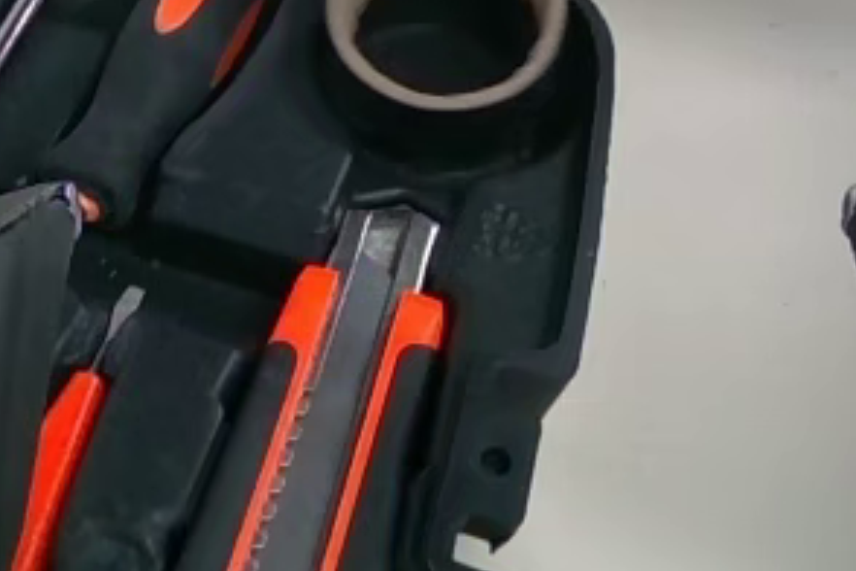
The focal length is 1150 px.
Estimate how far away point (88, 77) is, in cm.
24.4
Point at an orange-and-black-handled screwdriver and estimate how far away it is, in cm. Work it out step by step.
Pixel: (181, 39)
Endpoints: (116, 40), (205, 100)
Size in pixels = √((205 - 116)² + (100 - 40)²) = 107 px
Actual size ≈ 2.3 cm
Depth = focal length × actual size / size in pixels = 1150 × 2.3 / 107 = 24.7 cm
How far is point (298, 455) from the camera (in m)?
0.188
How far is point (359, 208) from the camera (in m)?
0.224
